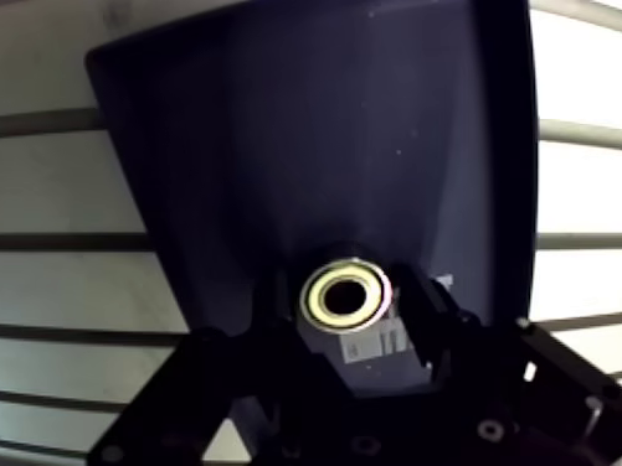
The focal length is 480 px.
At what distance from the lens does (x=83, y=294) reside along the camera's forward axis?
0.18 m

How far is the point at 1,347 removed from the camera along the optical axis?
0.20m

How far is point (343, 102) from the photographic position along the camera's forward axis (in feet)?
0.49

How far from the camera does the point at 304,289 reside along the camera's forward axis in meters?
0.17

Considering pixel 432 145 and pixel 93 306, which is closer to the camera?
pixel 432 145

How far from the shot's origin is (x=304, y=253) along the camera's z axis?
176 millimetres

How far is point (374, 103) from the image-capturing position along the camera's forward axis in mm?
152

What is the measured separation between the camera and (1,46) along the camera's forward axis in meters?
0.13

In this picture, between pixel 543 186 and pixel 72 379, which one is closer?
pixel 543 186

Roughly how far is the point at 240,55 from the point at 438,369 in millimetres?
114

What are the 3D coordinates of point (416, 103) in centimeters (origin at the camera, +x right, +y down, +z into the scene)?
(3.6, -4.3, 15.3)

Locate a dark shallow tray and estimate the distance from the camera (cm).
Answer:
(237, 150), 15.4 cm

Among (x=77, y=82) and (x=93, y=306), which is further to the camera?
(x=93, y=306)

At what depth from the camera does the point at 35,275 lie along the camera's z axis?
177 mm

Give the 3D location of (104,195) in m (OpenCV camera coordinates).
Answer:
(-0.075, -0.014, 0.163)

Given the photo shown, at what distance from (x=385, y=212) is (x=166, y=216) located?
0.08 m

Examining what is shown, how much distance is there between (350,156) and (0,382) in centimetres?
21.2

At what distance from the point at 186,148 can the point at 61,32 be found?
2.36 inches

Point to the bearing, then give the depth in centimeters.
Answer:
(348, 295), 18.0 centimeters
